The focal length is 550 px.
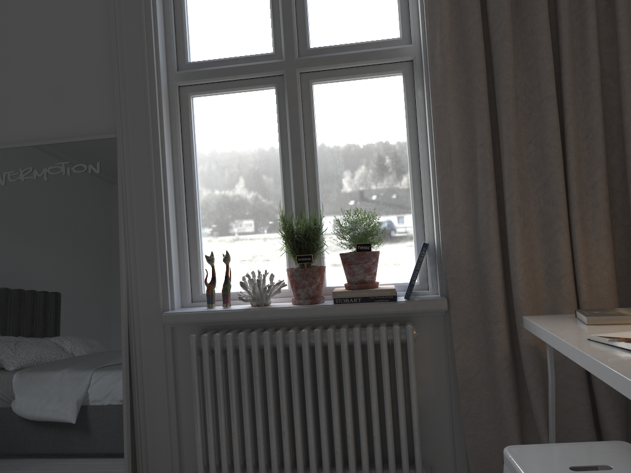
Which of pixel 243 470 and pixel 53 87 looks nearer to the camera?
pixel 243 470

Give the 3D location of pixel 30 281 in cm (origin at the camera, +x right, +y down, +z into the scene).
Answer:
(-116, 19, 222)

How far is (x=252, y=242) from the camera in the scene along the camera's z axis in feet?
7.48

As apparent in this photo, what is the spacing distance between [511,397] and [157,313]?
1.36 metres

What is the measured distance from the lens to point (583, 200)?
1.87 metres

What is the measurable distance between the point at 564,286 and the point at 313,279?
2.86 feet

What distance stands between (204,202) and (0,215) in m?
0.84

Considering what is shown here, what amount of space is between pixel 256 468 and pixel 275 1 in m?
1.85

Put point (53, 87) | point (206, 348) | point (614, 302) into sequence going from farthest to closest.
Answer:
1. point (53, 87)
2. point (206, 348)
3. point (614, 302)

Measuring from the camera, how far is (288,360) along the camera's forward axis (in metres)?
2.09

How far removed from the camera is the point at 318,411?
6.93ft

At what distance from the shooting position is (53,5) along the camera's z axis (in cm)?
229

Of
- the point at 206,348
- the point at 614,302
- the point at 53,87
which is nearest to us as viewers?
the point at 614,302

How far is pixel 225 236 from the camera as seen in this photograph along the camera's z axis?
2295 millimetres

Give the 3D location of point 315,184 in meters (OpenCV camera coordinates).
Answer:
(0.00, -0.20, 2.22)

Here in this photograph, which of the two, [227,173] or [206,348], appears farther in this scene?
[227,173]

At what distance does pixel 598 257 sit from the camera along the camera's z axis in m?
1.84

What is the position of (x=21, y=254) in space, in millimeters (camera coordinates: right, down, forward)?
(-1202, 80, 2237)

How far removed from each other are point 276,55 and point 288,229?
744mm

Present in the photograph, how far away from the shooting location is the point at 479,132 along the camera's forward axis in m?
1.91

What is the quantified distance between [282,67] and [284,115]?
7.5 inches

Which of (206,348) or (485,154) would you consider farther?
(206,348)

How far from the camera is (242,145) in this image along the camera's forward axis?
7.51ft
